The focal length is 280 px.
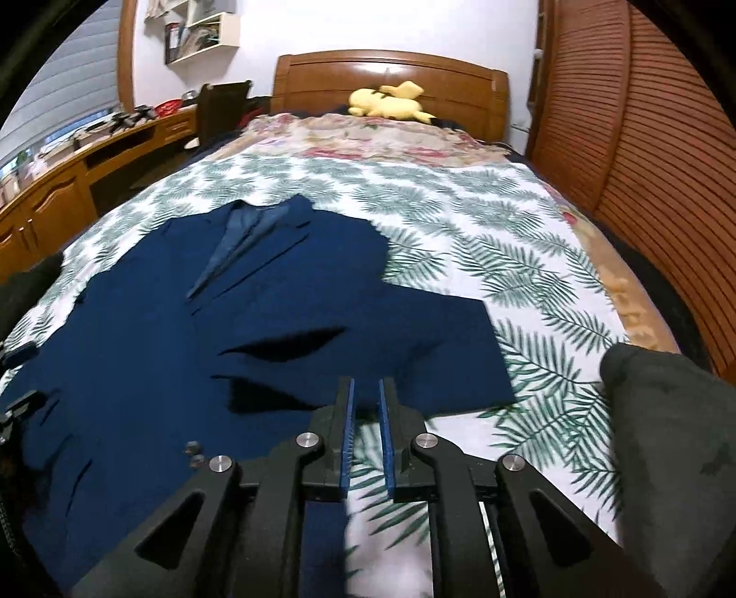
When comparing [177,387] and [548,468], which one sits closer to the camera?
[548,468]

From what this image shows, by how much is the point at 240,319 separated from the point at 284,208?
0.253 metres

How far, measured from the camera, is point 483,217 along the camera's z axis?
0.478 metres

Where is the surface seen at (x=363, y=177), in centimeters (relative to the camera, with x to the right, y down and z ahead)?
(-0.8, -32.8, 64.0)

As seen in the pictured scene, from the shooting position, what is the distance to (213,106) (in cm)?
93.7

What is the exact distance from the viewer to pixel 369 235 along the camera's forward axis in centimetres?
40.4

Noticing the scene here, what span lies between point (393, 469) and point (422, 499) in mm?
12

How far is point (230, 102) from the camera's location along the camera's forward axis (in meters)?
1.041

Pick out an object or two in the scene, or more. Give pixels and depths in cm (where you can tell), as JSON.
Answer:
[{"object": "yellow plush toy", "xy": [391, 104], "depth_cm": 117.4}, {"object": "leaf-print sheet", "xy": [506, 258], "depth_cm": 38.3}, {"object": "wooden desk", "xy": [69, 184]}, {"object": "wooden headboard", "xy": [391, 69], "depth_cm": 118.7}, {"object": "dark cloth", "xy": [667, 405]}]

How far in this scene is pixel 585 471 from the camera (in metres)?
0.161

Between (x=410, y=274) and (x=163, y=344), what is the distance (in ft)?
0.985

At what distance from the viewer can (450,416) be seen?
0.217 meters

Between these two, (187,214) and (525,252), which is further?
(187,214)

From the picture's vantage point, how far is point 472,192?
57.7cm

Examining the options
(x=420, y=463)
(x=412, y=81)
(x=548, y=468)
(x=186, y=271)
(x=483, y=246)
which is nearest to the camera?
(x=420, y=463)

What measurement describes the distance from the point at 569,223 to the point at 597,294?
0.672 ft

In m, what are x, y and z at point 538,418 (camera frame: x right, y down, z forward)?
(0.155, 0.096, 0.210)

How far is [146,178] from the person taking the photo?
1049 mm
